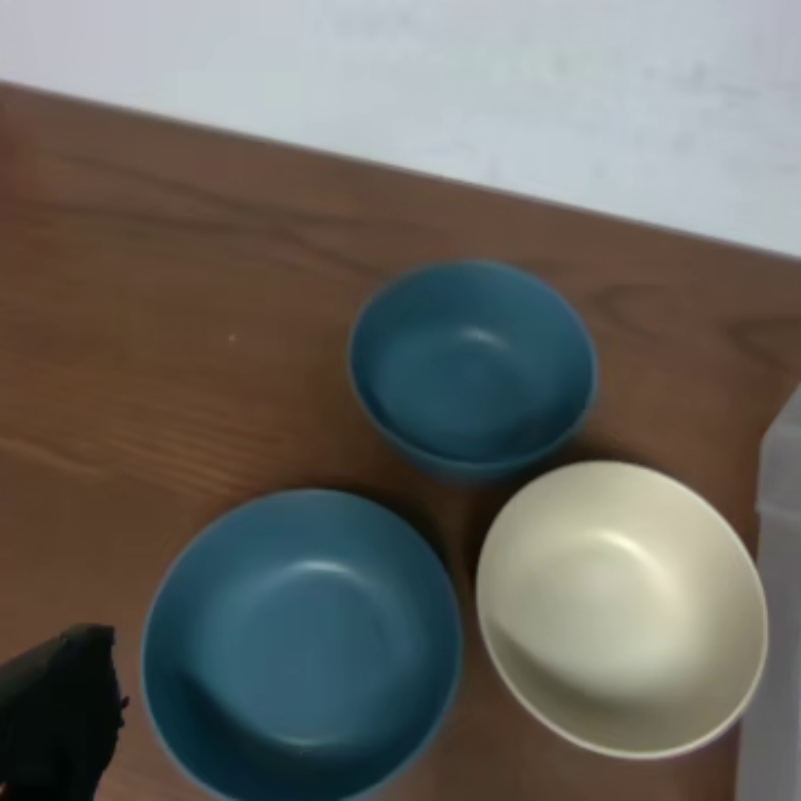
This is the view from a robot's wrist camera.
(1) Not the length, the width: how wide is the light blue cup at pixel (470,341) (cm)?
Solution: Roughly 16.0 centimeters.
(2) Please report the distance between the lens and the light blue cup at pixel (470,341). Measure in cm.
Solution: I'd say 56.5 centimeters.
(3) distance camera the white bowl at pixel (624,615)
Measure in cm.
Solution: Estimated at 46.9 centimeters.
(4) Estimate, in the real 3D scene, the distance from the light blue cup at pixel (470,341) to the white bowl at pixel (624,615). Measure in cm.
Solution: That's roughly 23.0 centimeters.
